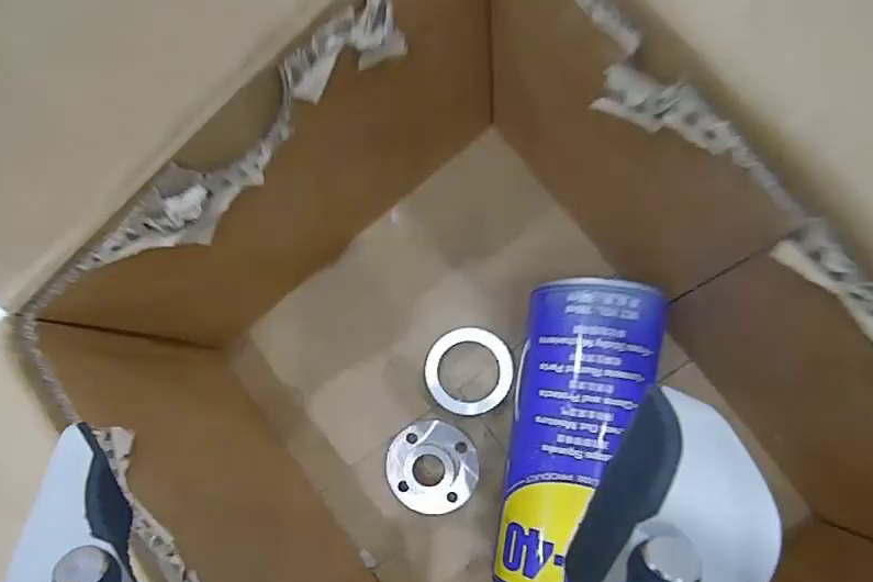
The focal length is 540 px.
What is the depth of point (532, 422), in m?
0.259
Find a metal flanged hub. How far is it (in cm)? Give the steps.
Pixel: (429, 463)
Edge pixels: (420, 421), (443, 511)
Apparent size = √((443 − 420)² + (511 − 421)²) = 93 px
Real size ≈ 5.4 cm
Distance from the camera = focal length × real size ÷ apparent size = 540 × 5.4 ÷ 93 = 31.4 cm
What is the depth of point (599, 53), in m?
0.171
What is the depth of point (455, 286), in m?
0.317
